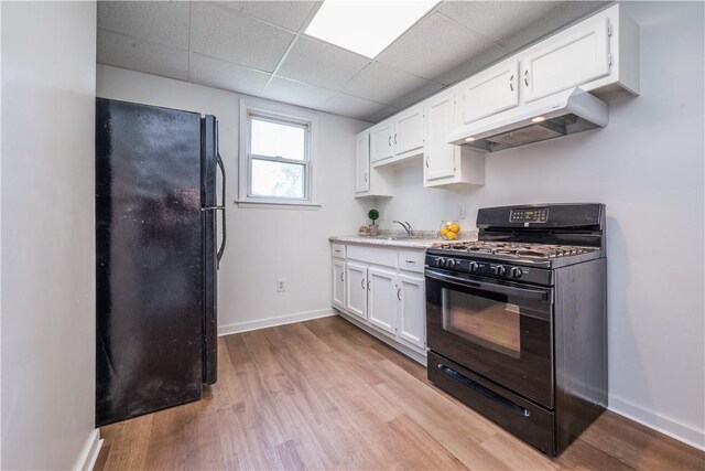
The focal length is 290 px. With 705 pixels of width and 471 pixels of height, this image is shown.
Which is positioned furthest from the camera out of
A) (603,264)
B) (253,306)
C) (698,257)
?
(253,306)

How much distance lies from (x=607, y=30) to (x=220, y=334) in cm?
356

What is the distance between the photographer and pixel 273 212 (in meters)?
3.19

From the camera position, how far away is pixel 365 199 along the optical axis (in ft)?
12.4

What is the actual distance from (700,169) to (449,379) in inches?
66.2

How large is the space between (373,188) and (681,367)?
8.72ft

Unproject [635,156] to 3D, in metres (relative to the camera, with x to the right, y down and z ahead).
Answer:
(1.57, -0.44, 1.63)

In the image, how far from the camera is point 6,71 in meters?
0.72

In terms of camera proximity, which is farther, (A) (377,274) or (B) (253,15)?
(A) (377,274)

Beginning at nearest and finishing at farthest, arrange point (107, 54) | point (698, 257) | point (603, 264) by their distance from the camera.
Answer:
point (698, 257), point (603, 264), point (107, 54)

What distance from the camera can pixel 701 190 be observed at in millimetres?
1421

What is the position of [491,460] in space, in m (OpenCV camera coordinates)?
(0.64, 1.02, 1.34)

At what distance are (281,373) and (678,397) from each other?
2.28m

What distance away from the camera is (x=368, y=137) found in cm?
340

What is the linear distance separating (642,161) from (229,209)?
10.2 ft

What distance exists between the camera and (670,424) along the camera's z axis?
4.94ft

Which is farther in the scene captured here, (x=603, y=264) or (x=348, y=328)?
(x=348, y=328)

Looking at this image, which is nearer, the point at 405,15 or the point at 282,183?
the point at 405,15

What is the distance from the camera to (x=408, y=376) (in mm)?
2104

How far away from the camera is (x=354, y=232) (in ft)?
12.2

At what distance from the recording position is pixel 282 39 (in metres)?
2.12

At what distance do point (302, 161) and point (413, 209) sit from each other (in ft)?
4.51

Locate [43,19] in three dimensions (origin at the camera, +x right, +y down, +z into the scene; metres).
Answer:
(-0.97, -0.68, 0.92)
